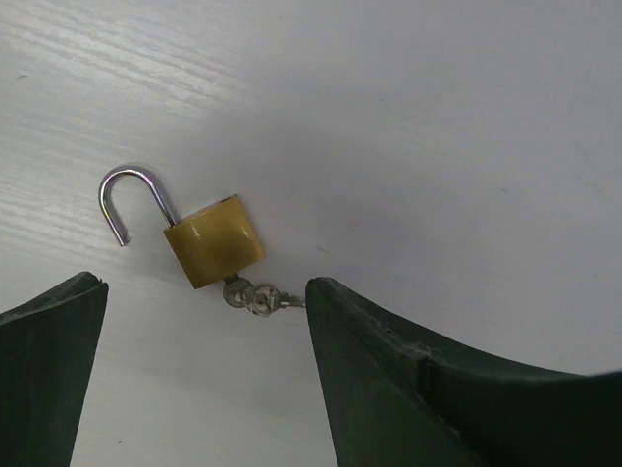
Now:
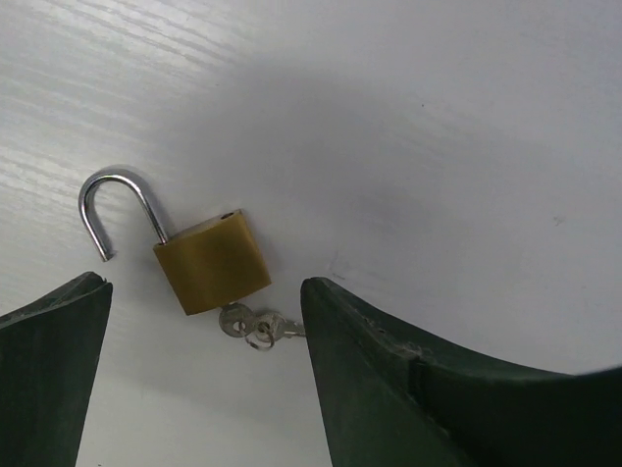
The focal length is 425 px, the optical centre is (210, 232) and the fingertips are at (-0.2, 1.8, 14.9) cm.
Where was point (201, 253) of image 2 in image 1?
[204, 233]
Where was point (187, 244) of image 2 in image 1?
[192, 226]
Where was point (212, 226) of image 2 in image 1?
[212, 209]
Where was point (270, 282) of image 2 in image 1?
[265, 256]
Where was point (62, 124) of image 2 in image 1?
[82, 129]
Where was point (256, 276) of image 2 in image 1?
[252, 251]
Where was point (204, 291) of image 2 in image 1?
[208, 267]
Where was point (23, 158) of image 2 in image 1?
[43, 159]
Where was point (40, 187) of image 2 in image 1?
[59, 188]
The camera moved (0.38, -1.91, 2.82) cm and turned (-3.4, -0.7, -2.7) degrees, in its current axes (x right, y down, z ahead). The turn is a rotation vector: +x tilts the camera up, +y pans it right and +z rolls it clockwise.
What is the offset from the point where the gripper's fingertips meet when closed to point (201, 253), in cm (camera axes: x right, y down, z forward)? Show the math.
Match in image 1: (204, 233)
Lens distortion: small
Without the rotation = (204, 233) rotated by (3.4, 0.7, 2.7) degrees = (210, 208)
Disparity in y = 208 - 253 = -45 px
Pixels from centre = 208 - 232 = -24 px
Depth = (focal length × move down - pixels from centre × move ahead) / disparity = (425 × (-1.91) - (-24) × 2.82) / (-45) = (-811.75 - (-67.68)) / (-45) = -744.07 / (-45) = 16.5 cm
Right of the camera = (x - centre x) × depth / focal length = (201 - 210) × 16.5 / 425 = -0.3 cm
Down from the camera = (y - centre y) × depth / focal length = (253 - 232) × 16.5 / 425 = 0.8 cm
Offset = (right, down, depth) - fingertips = (-0.3, 0.8, 16.5) - (-0.2, 1.8, 14.9) = (-0.1, -1.0, 1.6) cm
Between the fingers? no
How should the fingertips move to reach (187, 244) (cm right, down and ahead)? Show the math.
Match in image 1: (192, 226)
Lens distortion: small
Without the rotation = (192, 226) rotated by (3.4, 0.7, 2.7) degrees = (198, 200)
Disparity in y = 200 - 244 = -44 px
Pixels from centre = 200 - 232 = -32 px
Depth = (focal length × move down - pixels from centre × move ahead) / disparity = (425 × (-1.91) - (-32) × 2.82) / (-44) = (-811.75 - (-90.24)) / (-44) = -721.51 / (-44) = 16.4 cm
Right of the camera = (x - centre x) × depth / focal length = (187 - 210) × 16.4 / 425 = -0.9 cm
Down from the camera = (y - centre y) × depth / focal length = (244 - 232) × 16.4 / 425 = 0.5 cm
Offset = (right, down, depth) - fingertips = (-0.9, 0.5, 16.4) - (-0.2, 1.8, 14.9) = (-0.7, -1.3, 1.5) cm
Between the fingers? no
